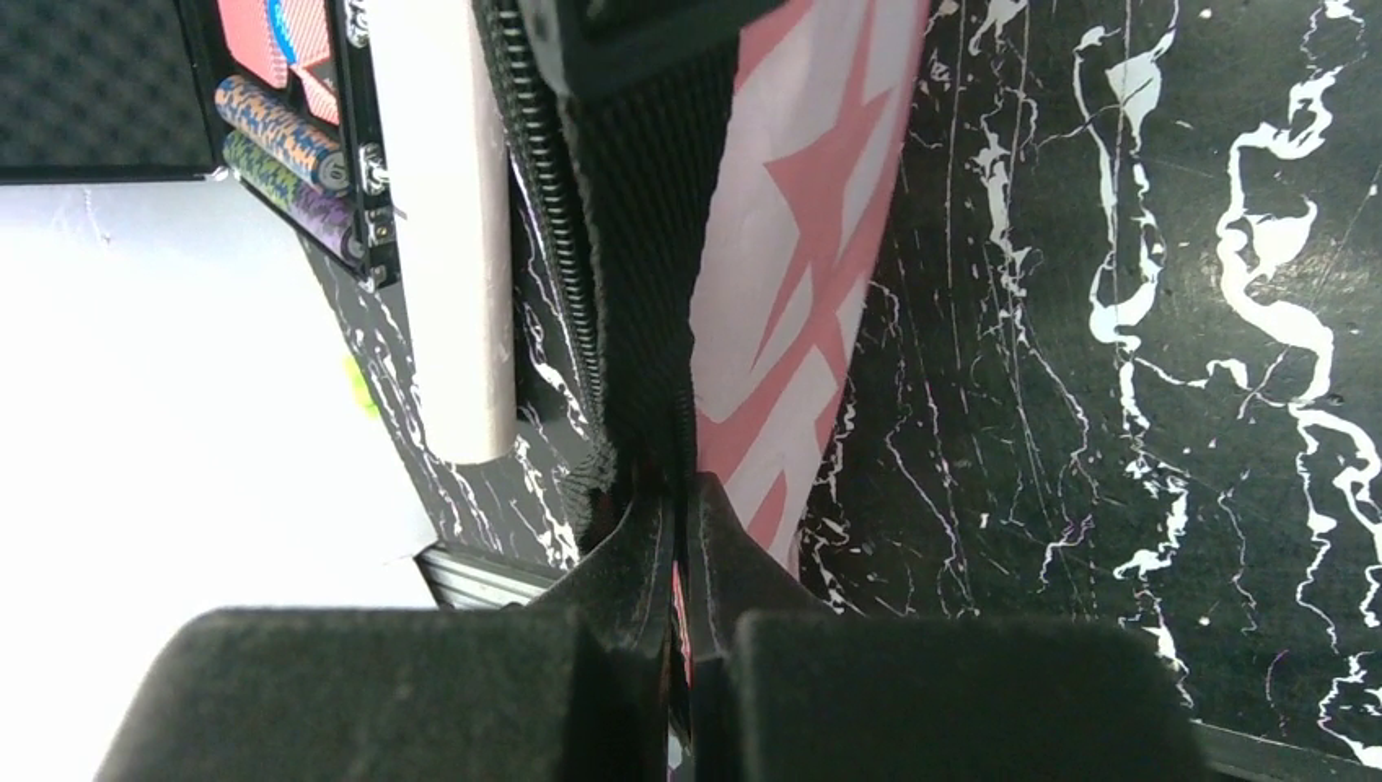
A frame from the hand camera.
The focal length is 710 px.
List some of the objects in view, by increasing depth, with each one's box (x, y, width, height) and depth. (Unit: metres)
patterned cylindrical roll: [215, 75, 135, 119], 0.484 m
patterned cylindrical roll: [223, 132, 140, 132], 0.508 m
black organizer box: [0, 0, 399, 287], 0.529 m

